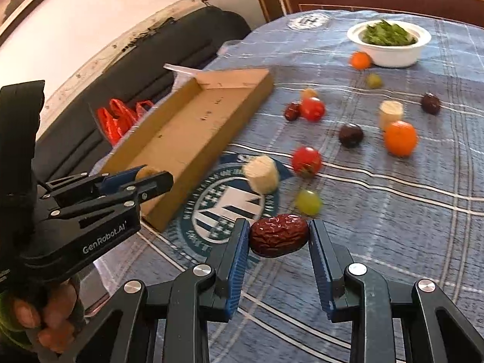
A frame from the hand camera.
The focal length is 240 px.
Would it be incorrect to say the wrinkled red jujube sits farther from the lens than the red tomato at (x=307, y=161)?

yes

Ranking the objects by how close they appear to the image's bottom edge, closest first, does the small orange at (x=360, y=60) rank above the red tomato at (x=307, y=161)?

no

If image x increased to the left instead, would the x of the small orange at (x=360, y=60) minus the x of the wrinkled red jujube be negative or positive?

negative

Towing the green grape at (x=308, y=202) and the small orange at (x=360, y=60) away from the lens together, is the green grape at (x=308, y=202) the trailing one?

yes

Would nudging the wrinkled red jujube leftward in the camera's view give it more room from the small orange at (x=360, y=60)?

yes

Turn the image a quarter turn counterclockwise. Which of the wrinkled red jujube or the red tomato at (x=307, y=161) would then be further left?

the red tomato

